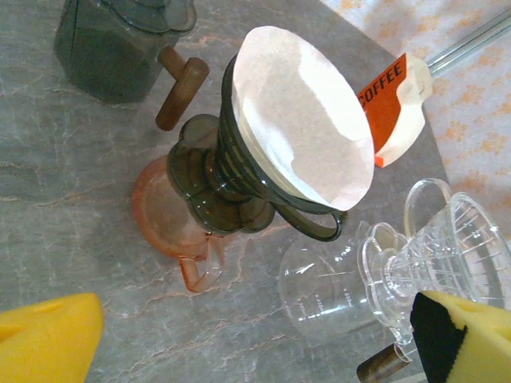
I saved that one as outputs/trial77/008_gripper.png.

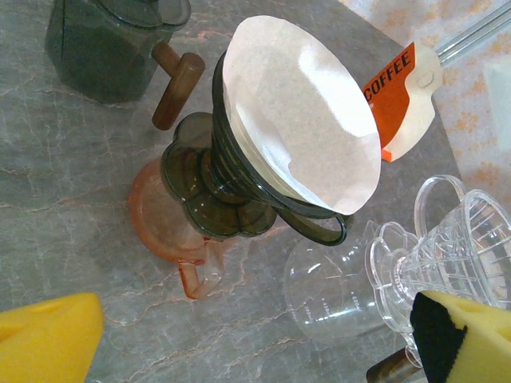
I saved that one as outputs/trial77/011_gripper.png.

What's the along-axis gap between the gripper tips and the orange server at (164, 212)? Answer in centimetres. Around 15.2 cm
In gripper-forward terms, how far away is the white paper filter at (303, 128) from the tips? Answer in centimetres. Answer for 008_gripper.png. Around 9.9 cm
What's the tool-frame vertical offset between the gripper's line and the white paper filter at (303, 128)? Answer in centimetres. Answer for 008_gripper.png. 2.9 cm up
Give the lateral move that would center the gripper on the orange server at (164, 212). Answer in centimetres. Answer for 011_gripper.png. 7.4 cm left
